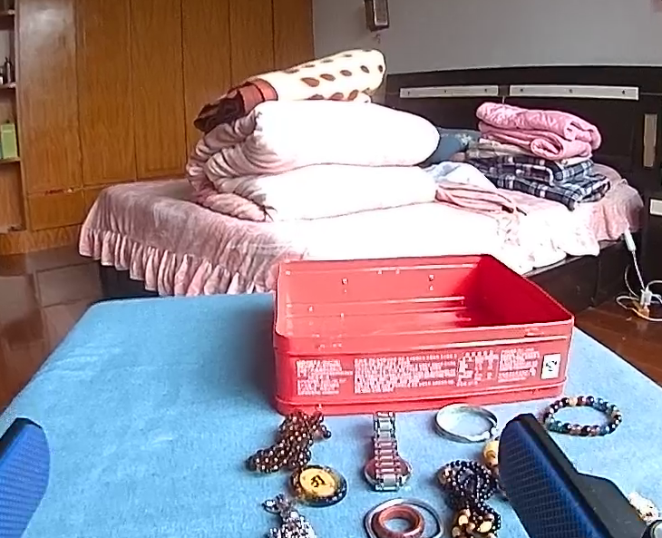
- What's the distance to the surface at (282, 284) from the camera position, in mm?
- Looks like 574 mm.
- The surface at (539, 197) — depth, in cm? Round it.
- Its depth is about 196 cm.
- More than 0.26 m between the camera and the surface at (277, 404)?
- yes
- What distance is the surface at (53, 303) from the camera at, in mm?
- Around 2356 mm.
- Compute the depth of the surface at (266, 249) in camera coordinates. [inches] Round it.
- It's 52 in away.
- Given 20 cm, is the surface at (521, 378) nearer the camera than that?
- no
